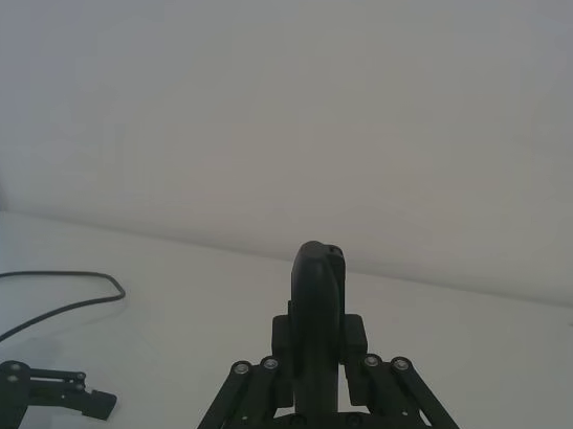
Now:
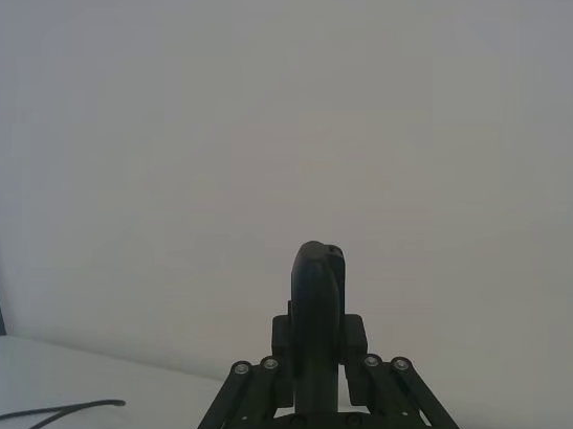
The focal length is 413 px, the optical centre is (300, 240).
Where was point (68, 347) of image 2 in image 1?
[65, 222]
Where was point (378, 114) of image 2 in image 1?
out of view
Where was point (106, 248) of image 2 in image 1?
[99, 114]
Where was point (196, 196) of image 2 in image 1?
[196, 51]
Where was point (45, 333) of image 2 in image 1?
[40, 209]
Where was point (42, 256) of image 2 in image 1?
[30, 126]
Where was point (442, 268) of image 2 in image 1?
[453, 128]
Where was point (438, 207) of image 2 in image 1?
[455, 60]
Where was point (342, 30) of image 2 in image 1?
out of view
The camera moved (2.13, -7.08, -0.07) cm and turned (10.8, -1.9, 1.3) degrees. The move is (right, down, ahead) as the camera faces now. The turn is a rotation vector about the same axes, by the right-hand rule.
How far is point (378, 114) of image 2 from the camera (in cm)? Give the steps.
In image 1: out of view, so can't triangulate
Depth ≈ 42.9 cm
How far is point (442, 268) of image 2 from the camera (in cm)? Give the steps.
In image 1: (453, 128)
Lens distortion: small
Corrected for the turn = (453, 128) rotated by (-10.8, 1.9, -1.3) degrees = (462, 204)
Disparity in y = 204 - 268 = -64 px
Pixels from centre = 204 - 240 = -36 px
Depth = (focal length * move down - pixels from centre * move ahead) / disparity = (413 * (-7.08) - (-36) * (-0.07)) / (-64) = (-2924.04 - 2.52) / (-64) = -2926.56 / (-64) = 45.7 cm
